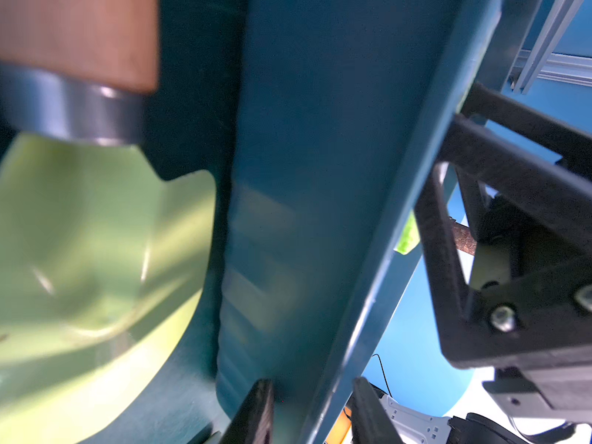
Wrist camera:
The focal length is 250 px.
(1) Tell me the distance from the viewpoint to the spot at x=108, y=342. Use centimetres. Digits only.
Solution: 7.7
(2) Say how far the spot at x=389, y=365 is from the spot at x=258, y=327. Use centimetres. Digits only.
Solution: 91.4
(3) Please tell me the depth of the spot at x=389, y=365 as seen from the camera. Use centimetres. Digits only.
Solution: 82.4
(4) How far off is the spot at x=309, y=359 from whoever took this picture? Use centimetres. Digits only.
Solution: 7.8
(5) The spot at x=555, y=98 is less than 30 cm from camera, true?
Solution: no
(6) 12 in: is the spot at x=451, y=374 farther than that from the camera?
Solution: yes
